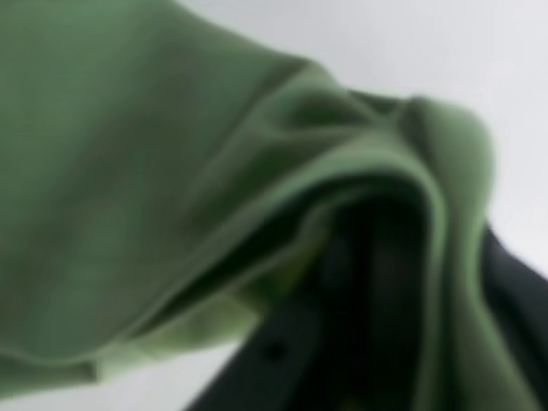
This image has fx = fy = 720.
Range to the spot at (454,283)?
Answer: 0.09 meters, roughly.
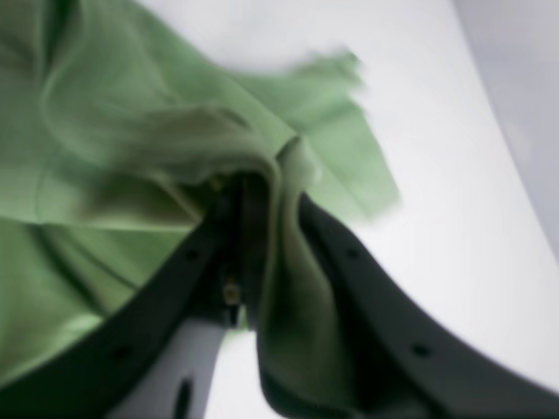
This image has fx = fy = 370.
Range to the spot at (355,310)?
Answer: 0.07 meters, roughly.
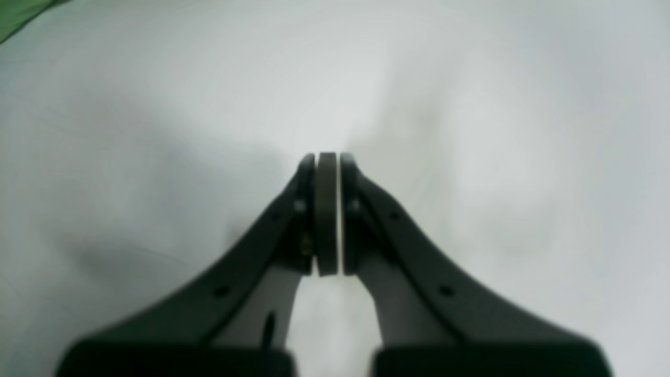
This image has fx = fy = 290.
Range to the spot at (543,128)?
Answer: 0.18 meters, roughly.
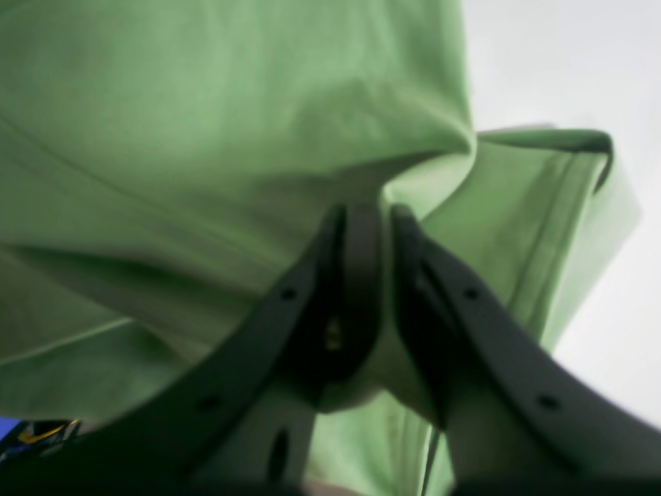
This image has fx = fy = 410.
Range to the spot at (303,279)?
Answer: 0.09 meters, roughly.
